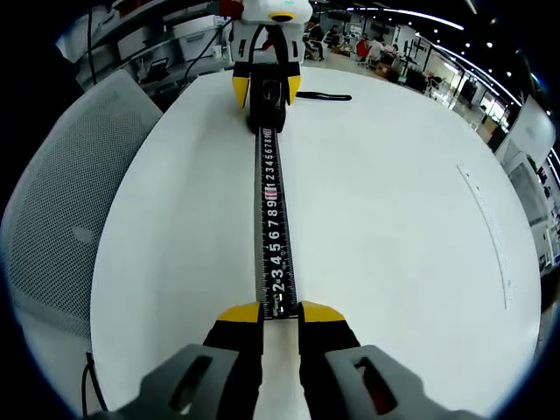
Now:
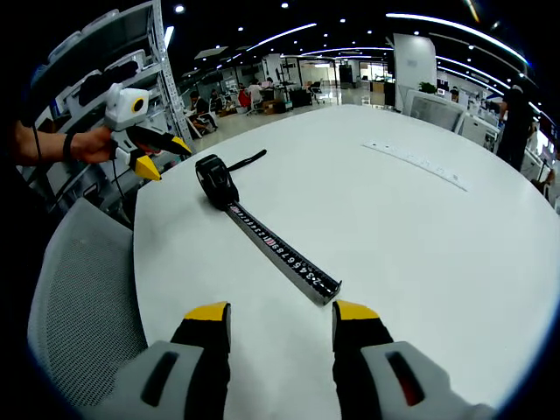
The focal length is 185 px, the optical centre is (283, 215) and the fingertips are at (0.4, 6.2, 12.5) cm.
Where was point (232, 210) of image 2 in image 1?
[263, 136]
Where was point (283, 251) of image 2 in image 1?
[275, 216]
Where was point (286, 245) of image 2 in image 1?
[284, 211]
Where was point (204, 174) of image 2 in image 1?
[255, 81]
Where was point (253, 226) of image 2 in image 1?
[269, 163]
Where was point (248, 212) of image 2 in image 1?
[278, 148]
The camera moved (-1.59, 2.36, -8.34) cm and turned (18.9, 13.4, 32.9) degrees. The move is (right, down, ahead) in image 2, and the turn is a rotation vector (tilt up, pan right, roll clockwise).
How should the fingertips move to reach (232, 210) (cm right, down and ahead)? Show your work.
Match in image 1: (263, 136)
Lens distortion: small
With the camera's turn undone = (263, 136) rotated by (-18.9, -13.4, -32.9) degrees = (198, 231)
Shift in x = 198 - 232 = -34 px
Pixels from centre = 198 - 283 = -85 px
Depth = (focal length × move right - pixels from centre × move ahead) / shift = (185 × (-1.59) - (-85) × (-8.34)) / (-34) = (-294.15 - 708.9) / (-34) = -1003.05 / (-34) = 29.5 cm
Right of the camera ≈ -8.4 cm
Down from the camera ≈ -0.8 cm
Offset = (right, down, depth) - fingertips = (-8.4, -0.8, 29.5) - (0.4, 6.2, 12.5) = (-8.8, -7.0, 17.0) cm
Between the fingers? no
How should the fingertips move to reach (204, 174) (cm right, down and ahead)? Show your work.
Match in image 1: (255, 81)
Lens distortion: too large to triangulate
Depth by eye ≈ 28.8 cm
Right of the camera ≈ -13.4 cm
Down from the camera ≈ -7.0 cm
Offset = (right, down, depth) - fingertips = (-13.4, -7.0, 28.8) - (0.4, 6.2, 12.5) = (-13.8, -13.2, 16.3) cm
Between the fingers? no
